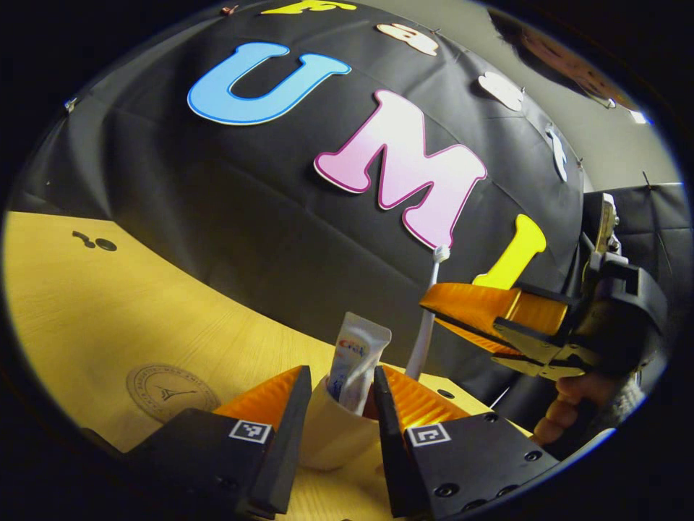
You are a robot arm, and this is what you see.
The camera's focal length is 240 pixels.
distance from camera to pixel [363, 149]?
15.9 in
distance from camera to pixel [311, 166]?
15.6 in
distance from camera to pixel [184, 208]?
15.1 in
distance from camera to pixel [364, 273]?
18.8 in
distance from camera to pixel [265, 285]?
18.2 in
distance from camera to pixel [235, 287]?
18.0 in
